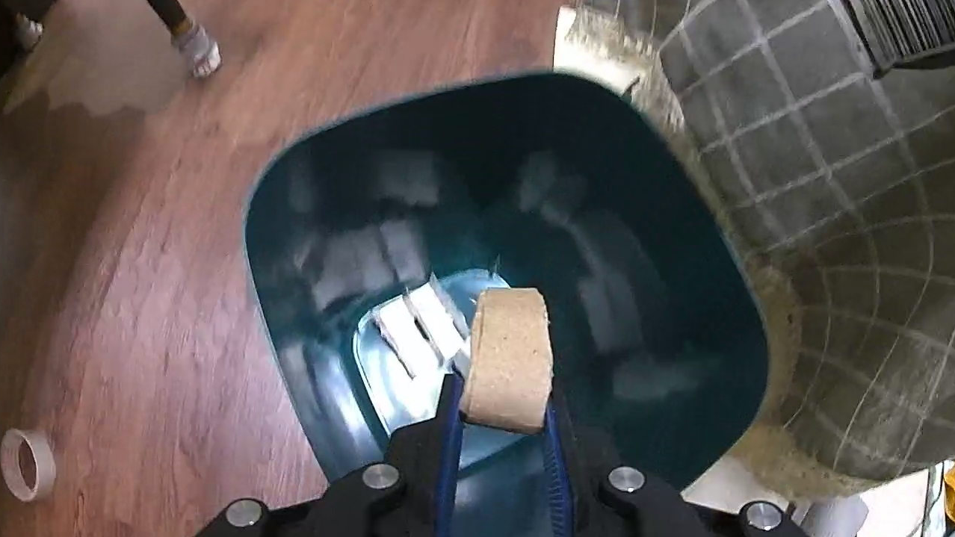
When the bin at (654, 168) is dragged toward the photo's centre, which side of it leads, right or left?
left
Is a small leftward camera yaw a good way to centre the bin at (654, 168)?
no
